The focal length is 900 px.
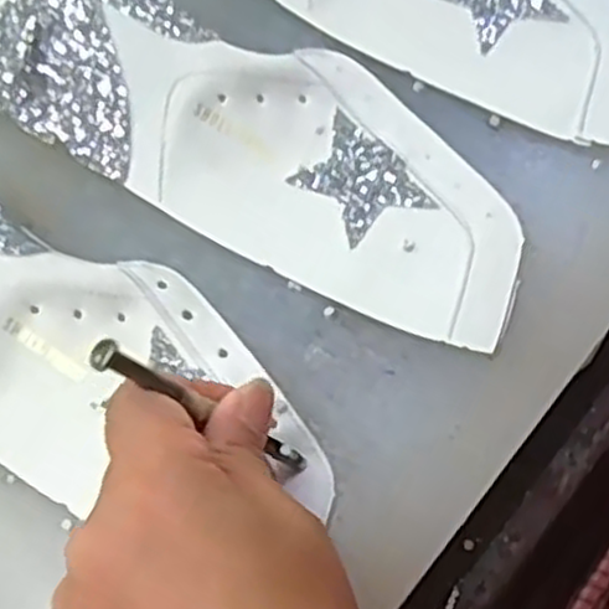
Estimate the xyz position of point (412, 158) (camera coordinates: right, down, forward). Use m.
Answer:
(0.042, -0.056, 0.351)

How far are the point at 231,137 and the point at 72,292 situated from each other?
8.5cm

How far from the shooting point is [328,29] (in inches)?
14.95

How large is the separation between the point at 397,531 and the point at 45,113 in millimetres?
207

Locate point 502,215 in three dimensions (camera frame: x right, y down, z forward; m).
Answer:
(0.075, -0.034, 0.338)

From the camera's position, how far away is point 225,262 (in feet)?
1.137

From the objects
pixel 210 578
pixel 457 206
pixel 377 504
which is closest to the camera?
pixel 210 578

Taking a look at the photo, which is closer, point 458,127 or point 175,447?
point 175,447

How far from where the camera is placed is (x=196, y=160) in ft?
1.155

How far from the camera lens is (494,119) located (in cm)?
35.6

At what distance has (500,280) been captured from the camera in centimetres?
32.7

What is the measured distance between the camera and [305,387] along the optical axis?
326mm

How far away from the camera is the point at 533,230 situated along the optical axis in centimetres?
33.7

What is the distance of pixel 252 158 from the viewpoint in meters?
0.354

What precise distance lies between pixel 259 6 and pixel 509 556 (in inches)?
9.79

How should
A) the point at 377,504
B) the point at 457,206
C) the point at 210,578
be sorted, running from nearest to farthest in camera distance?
the point at 210,578, the point at 377,504, the point at 457,206

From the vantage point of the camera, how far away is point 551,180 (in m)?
0.343

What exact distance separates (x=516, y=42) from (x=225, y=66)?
117 mm

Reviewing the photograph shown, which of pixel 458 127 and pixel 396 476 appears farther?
pixel 458 127

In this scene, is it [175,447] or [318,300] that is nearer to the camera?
[175,447]

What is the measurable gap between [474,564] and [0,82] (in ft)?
0.856

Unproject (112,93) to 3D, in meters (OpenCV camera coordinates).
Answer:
(-0.073, -0.080, 0.356)

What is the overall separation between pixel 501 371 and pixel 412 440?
4.2 centimetres
